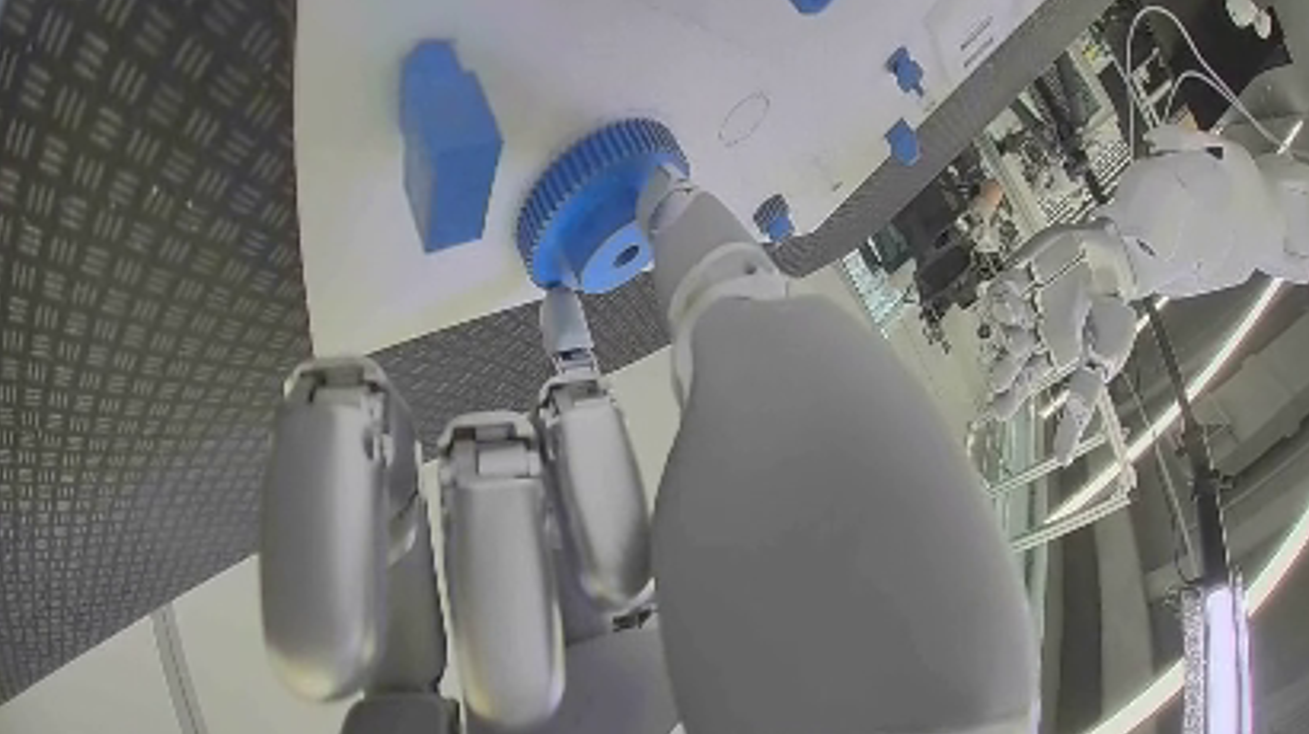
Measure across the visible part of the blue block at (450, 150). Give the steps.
Physical span: about 3.2 cm
Endpoints: (445, 41), (456, 245)
Span in the image = sqrt((456 - 445)^2 + (245 - 41)^2) = 204 px
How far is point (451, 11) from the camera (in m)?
0.061
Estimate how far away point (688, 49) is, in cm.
10.9
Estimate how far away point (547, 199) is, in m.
0.116
